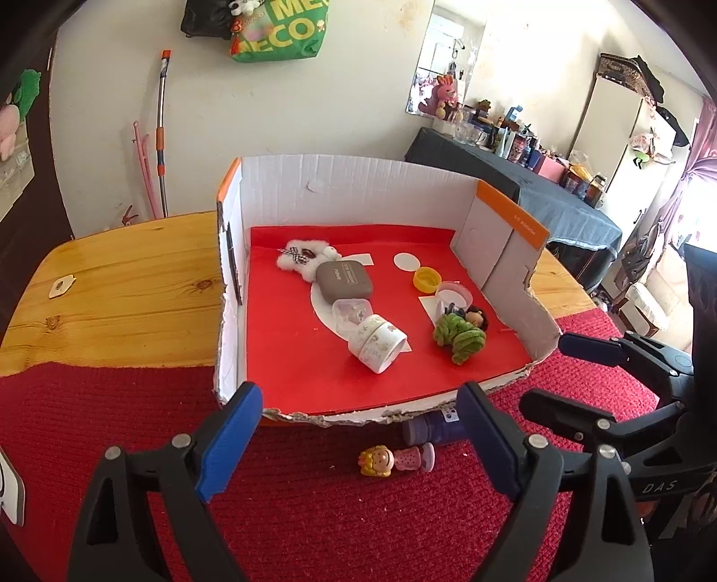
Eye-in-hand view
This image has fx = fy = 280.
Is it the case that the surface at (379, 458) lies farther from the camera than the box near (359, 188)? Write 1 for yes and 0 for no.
0
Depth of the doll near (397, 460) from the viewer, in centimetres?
~16 centimetres
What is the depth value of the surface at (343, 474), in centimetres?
~15 centimetres
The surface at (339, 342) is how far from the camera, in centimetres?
~22 centimetres
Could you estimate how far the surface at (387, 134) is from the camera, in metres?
~1.09 metres
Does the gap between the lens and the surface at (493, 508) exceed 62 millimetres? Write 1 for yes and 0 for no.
1
